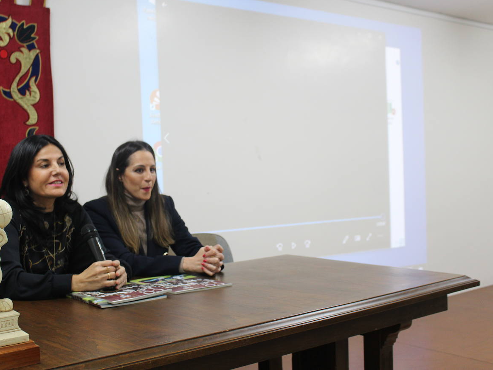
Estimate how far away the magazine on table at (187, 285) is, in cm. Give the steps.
Edge pixels: (132, 280), (231, 285)
True size ≈ 36.3 cm
Size in the image = sqrt((231 - 132)^2 + (285 - 280)^2) = 99 px
Focal length ≈ 540 px
Depth = focal length * true size / size in the image = 540 * 36.3 / 99 = 198.0 cm
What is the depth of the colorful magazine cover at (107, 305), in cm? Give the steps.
Edge pixels: (68, 296), (166, 297)
True size ≈ 30.8 cm
Size in the image = sqrt((166 - 68)^2 + (297 - 296)^2) = 98 px
Depth = focal length * true size / size in the image = 540 * 30.8 / 98 = 169.7 cm
